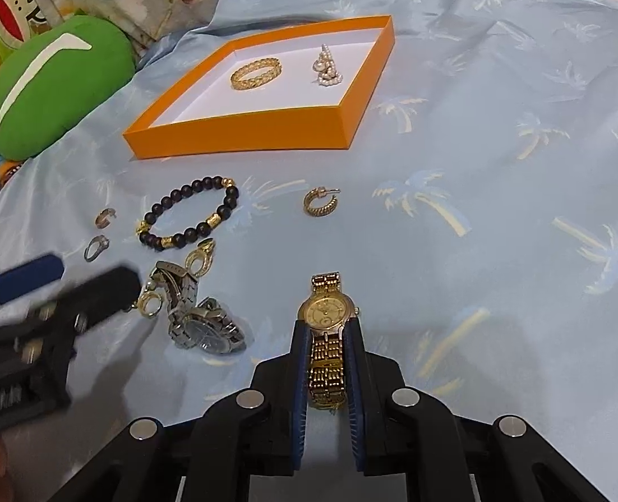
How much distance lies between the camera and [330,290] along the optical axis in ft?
0.466

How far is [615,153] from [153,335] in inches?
11.25

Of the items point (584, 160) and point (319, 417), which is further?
point (584, 160)

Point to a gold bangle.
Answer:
[256,73]

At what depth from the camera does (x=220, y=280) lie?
0.557 feet

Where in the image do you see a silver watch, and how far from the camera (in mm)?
(205, 332), 135 mm

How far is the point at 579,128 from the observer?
165 mm

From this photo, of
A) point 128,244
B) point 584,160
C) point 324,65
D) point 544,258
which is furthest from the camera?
point 324,65

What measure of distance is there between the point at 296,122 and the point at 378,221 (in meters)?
0.087

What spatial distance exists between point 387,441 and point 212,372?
0.093 m

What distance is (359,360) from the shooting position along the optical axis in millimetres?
92

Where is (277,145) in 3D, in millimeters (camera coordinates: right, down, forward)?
(-22, -71, 226)

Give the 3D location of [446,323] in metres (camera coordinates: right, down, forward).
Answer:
(0.052, 0.028, 0.124)

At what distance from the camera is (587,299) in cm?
10.8

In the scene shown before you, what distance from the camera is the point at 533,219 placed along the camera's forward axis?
140 millimetres

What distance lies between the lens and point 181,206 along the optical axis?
22.0 centimetres

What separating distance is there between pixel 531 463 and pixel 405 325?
0.267 ft

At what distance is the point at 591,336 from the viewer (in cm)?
9.9

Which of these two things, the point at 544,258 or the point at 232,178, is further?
the point at 232,178

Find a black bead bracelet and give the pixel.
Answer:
(191, 213)

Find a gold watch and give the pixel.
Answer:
[328,318]

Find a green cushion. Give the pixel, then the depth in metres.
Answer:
[51,88], 0.447 metres

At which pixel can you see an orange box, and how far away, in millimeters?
[241, 139], 231 millimeters
